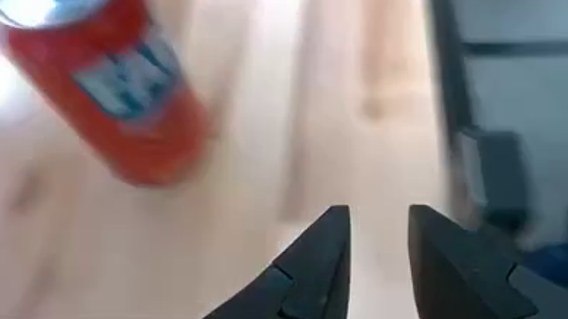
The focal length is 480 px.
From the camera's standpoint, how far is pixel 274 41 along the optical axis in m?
0.347

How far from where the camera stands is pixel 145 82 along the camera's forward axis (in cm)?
23.1

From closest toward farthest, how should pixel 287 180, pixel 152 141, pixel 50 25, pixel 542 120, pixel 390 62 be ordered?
pixel 50 25, pixel 152 141, pixel 287 180, pixel 390 62, pixel 542 120

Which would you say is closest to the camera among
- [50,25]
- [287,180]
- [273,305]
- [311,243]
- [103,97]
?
[273,305]

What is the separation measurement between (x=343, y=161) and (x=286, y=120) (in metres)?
0.048

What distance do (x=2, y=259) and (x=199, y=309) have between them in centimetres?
11.9

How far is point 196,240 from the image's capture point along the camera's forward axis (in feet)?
0.888

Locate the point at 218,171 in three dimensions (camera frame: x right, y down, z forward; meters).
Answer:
(-0.038, 0.007, 0.292)

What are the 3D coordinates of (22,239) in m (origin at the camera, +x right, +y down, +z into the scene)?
(-0.146, 0.045, 0.287)

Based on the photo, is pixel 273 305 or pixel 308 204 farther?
pixel 308 204

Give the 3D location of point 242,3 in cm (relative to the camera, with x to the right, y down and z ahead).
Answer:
(-3.2, -12.2, 37.4)

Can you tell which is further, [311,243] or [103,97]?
[103,97]

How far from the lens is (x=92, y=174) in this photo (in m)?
0.304

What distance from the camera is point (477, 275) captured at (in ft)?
0.224

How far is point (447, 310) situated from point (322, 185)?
7.90 inches

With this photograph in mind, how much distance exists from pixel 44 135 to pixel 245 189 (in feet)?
0.473

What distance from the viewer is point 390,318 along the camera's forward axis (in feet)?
0.760

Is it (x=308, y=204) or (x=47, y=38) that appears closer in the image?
(x=47, y=38)

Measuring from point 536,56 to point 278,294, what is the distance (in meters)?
1.602

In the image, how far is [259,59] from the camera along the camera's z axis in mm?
338

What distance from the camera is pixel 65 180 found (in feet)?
1.002

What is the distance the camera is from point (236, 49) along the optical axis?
0.347 metres

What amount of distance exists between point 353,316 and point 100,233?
5.89 inches
